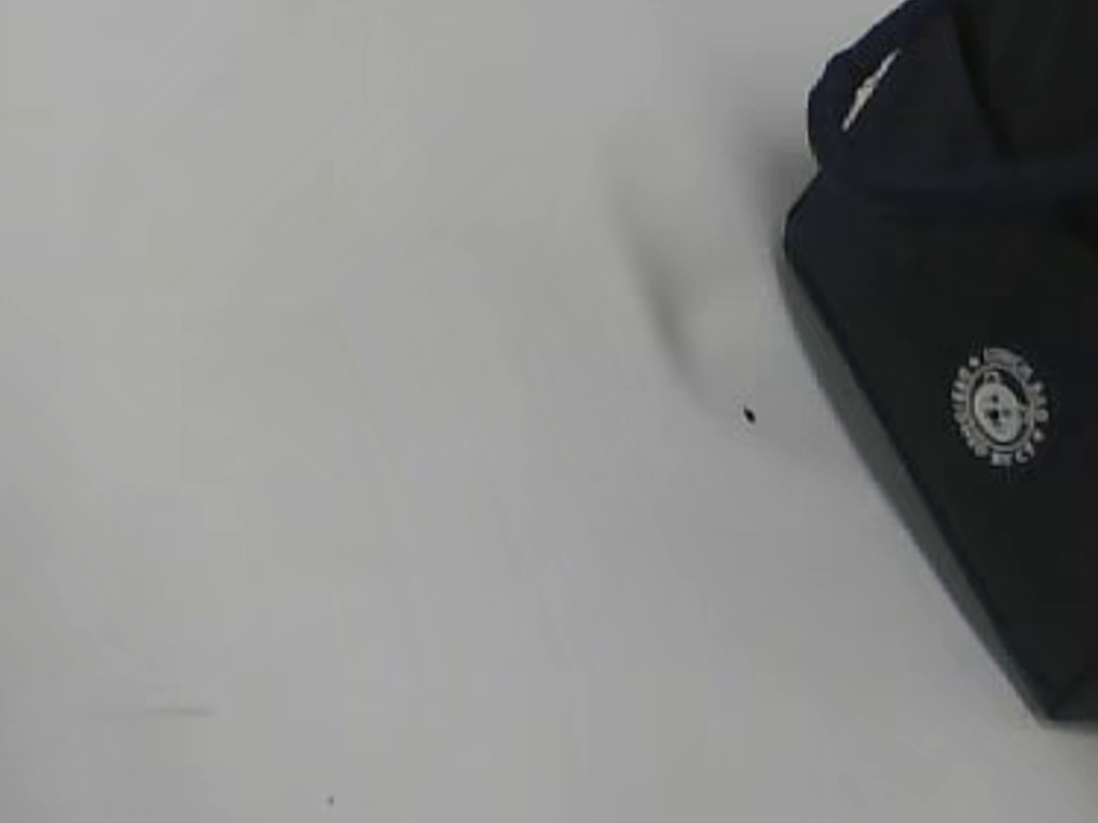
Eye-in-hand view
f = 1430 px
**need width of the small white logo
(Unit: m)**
0.032 m

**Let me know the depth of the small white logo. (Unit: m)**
0.417 m

